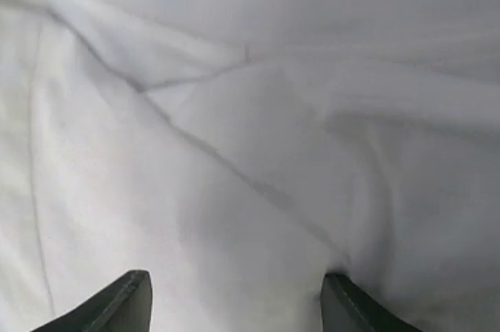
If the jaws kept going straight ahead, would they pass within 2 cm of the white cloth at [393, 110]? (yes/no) no
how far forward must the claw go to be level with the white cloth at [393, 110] Estimated 1.9 cm.
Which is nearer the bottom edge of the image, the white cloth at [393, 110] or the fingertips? The fingertips are closer to the bottom edge than the white cloth at [393, 110].
